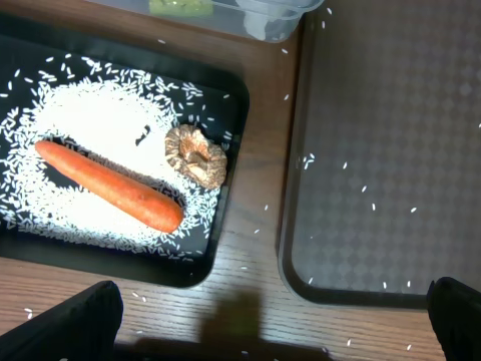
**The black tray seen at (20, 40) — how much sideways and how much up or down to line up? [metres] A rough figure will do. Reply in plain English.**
You point straight at the black tray seen at (20, 40) after moving 0.22 metres left and 0.06 metres up.

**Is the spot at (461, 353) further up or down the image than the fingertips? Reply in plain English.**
In the image, the spot at (461, 353) appears further down.

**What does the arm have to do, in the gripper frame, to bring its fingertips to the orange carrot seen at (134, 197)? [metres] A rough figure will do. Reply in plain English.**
In the end effector's own frame, reaching the orange carrot seen at (134, 197) takes a move of 0.12 metres left, 0.06 metres down and 0.17 metres forward.

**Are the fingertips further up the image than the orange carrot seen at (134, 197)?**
No.

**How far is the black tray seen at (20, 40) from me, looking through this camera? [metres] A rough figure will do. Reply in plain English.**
Relative to the camera, the black tray seen at (20, 40) sits at a depth of 0.28 metres.

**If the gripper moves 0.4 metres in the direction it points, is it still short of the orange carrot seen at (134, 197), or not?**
no

